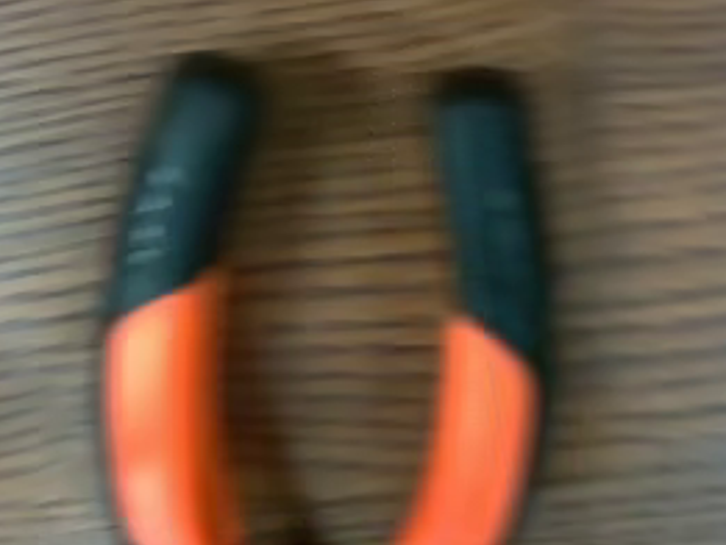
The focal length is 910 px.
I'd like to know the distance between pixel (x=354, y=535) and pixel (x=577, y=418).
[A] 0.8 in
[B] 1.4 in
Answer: B
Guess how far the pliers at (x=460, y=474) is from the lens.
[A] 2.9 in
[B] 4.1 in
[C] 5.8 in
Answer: B
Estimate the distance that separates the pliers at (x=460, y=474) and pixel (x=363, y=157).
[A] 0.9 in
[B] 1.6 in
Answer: B
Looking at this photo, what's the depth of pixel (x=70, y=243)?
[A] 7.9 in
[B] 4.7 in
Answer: B
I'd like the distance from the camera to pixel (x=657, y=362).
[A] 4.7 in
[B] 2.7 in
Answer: A
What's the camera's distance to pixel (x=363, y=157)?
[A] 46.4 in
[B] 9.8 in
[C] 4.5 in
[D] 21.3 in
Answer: C
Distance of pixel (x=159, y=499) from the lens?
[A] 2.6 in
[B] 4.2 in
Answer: B
